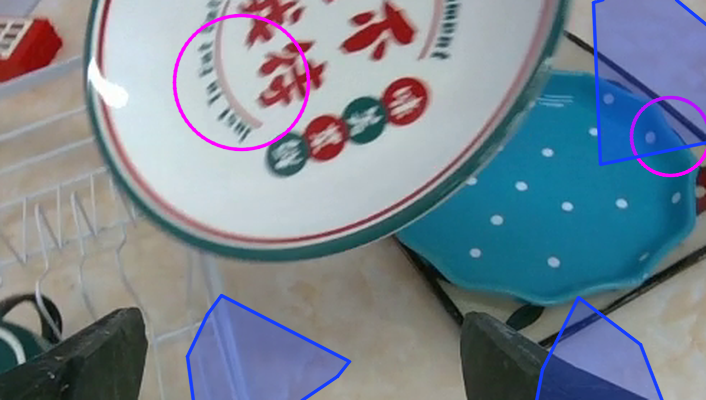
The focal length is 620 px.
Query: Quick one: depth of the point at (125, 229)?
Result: Roughly 48.9 cm.
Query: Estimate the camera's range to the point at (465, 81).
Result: Roughly 21.9 cm.
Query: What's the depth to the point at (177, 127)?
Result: Roughly 25.8 cm.
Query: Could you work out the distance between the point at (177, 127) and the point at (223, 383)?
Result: Roughly 21.2 cm.
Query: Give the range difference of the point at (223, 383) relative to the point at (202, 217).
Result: Roughly 16.6 cm.
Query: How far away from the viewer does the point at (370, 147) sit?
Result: Roughly 22.9 cm.
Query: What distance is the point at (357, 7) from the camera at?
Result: Roughly 24.6 cm.
